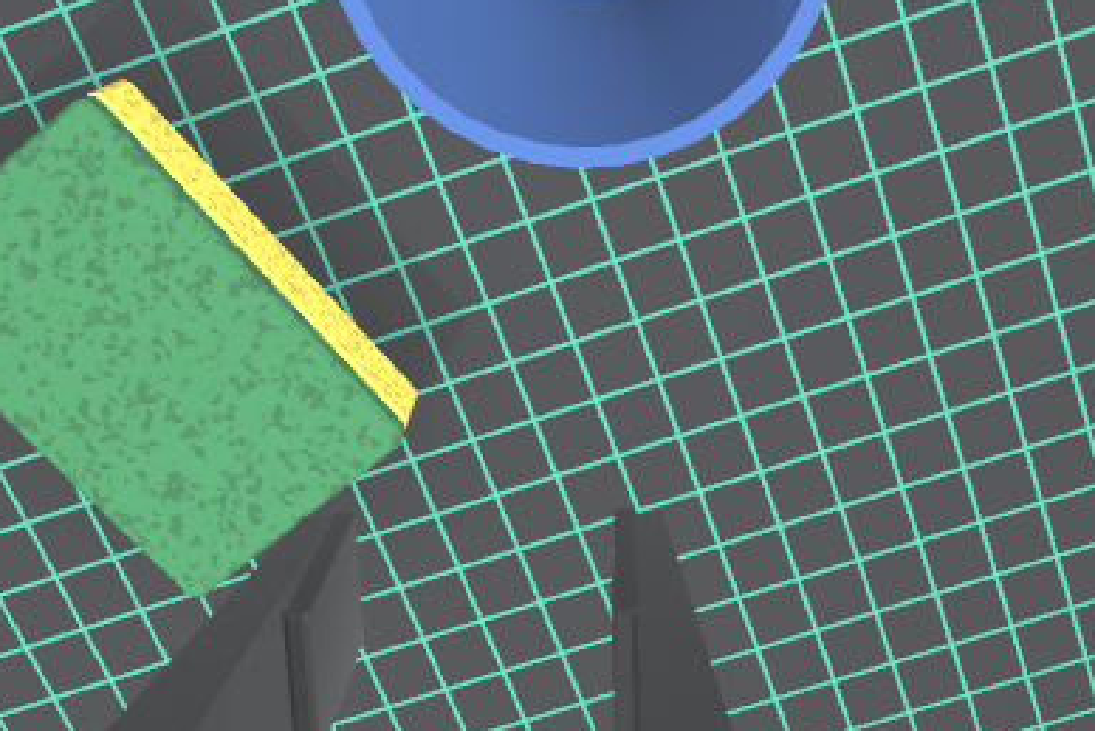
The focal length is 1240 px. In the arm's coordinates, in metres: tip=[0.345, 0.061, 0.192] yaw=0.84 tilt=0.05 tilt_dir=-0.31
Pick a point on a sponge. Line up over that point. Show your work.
Sponge: at (150, 337)
Going straight down, the gripper lands at: (552, 160)
Offset right in the image ≈ -0.085 m
Offset up in the image ≈ -0.031 m
Image right, in the arm's axes = (cos(yaw), sin(yaw)) = (cos(0.84), sin(0.84)) = (0.667, 0.745)
Image up, in the arm's axes = (-sin(yaw), cos(yaw)) = (-0.745, 0.667)
Move = offset right * image right + offset up * image up = -0.085 * (0.667, 0.745) + (-0.031) * (-0.745, 0.667) = (-0.034, -0.084) m
New position = tip + move = (0.345, 0.061) + (-0.034, -0.084) = (0.311, -0.023) m
Length of the move = sqrt((-0.034)^2 + (-0.084)^2) = 0.091 m
Lined up to begin with (within 0.02 m)? 0.091 >= 0.02, so no
